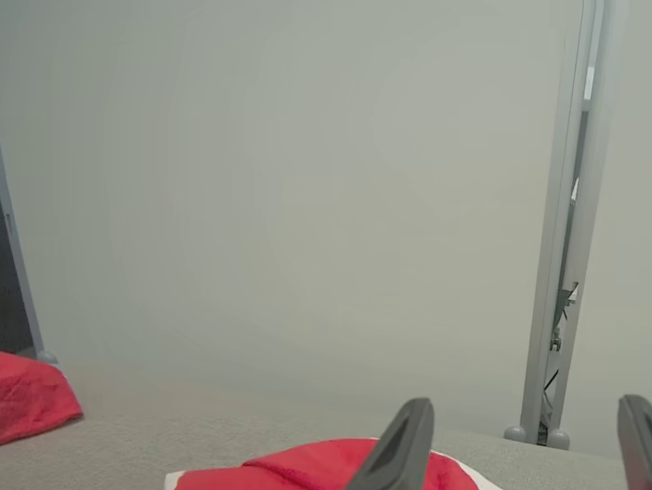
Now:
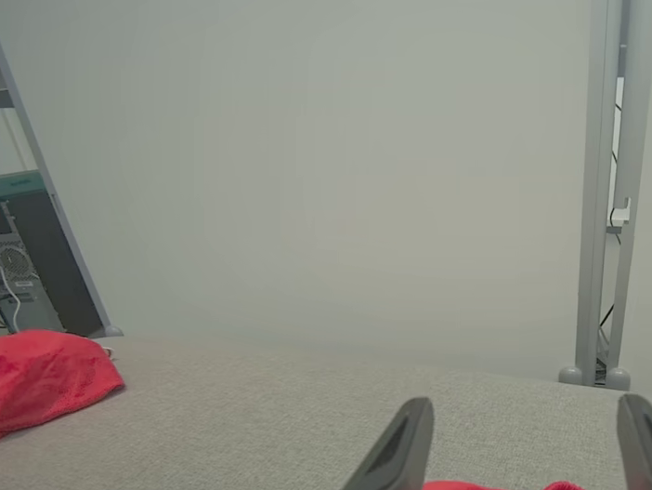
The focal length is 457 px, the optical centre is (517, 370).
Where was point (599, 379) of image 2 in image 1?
[541, 440]
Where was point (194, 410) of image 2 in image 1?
[158, 443]
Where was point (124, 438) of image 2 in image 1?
[86, 465]
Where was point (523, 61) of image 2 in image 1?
[494, 159]
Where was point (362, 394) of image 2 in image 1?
[326, 438]
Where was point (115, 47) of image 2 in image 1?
[106, 88]
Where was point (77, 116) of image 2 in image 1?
[51, 144]
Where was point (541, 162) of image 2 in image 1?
[503, 243]
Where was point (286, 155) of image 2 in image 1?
[264, 208]
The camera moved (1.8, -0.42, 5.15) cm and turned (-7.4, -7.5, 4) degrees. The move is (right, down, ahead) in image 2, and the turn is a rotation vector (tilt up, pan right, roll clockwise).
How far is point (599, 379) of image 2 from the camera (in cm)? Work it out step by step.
Match in image 1: (541, 440)
Lens distortion: small
Without the rotation = (541, 440) rotated by (7.4, 7.5, -4) degrees = (604, 377)
Parallax in x = 604 − 599 = 5 px, too small to triangulate
Depth ≈ 74.0 cm
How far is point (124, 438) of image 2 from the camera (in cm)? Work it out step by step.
Match in image 1: (86, 465)
Lens distortion: too large to triangulate
Depth ≈ 34.3 cm
